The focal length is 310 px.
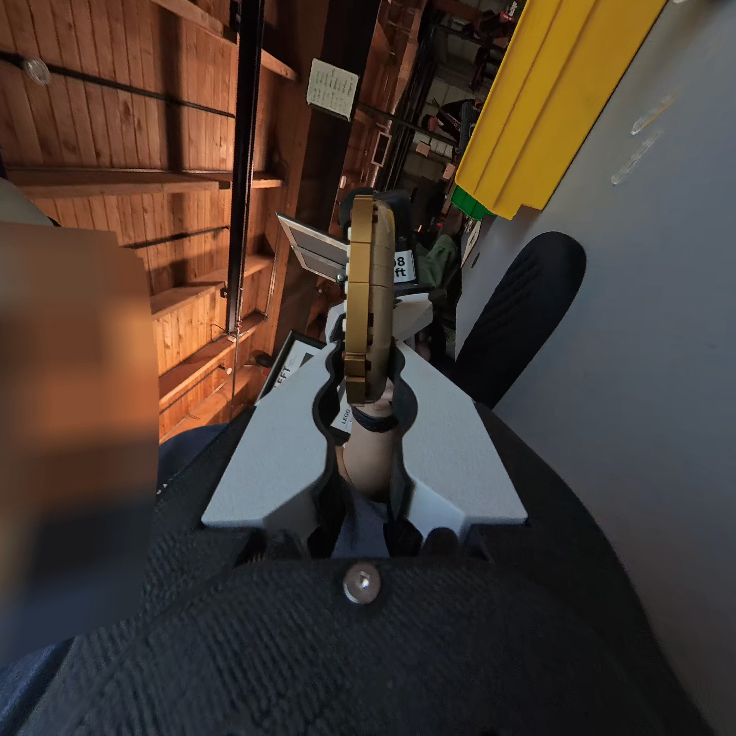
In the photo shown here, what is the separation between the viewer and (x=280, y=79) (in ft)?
13.713

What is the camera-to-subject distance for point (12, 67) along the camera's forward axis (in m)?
1.830

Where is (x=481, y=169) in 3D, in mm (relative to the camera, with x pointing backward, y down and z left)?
(-319, -206, -118)

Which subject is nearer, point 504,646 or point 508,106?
point 504,646

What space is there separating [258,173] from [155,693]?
17.893ft

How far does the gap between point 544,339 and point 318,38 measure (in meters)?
5.559

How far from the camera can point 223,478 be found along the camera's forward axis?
72mm

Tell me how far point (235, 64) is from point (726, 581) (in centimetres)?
500.2

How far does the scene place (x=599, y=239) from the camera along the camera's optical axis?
20.2cm

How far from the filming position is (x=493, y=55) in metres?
4.671

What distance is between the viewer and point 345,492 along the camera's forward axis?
0.350m

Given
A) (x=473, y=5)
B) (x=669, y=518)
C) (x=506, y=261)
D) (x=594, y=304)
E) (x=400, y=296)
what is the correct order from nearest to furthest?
(x=669, y=518) < (x=594, y=304) < (x=400, y=296) < (x=506, y=261) < (x=473, y=5)

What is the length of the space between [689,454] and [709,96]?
188mm

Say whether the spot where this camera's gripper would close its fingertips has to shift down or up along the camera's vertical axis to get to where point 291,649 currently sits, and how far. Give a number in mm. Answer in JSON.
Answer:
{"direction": "down", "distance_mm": 53}

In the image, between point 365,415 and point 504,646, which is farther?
point 365,415

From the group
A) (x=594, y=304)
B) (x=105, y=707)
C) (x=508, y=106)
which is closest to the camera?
(x=105, y=707)

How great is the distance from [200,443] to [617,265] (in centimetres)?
44.8

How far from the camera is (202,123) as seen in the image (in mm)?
3287

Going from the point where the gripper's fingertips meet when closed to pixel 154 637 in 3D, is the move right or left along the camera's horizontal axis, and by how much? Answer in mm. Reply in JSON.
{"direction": "left", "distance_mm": 29}

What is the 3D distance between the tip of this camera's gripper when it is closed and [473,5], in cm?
763.9

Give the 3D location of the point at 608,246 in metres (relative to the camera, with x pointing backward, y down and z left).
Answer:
(-0.189, -0.074, -0.147)

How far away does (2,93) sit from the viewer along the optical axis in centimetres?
183.5

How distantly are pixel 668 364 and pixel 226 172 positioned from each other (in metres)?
4.922

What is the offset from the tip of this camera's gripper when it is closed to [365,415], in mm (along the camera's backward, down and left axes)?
(-187, 66, 1)

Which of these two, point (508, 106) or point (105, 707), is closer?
point (105, 707)

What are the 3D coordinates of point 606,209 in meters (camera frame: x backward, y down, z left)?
(-0.209, -0.107, -0.161)

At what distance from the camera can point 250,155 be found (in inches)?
137.61
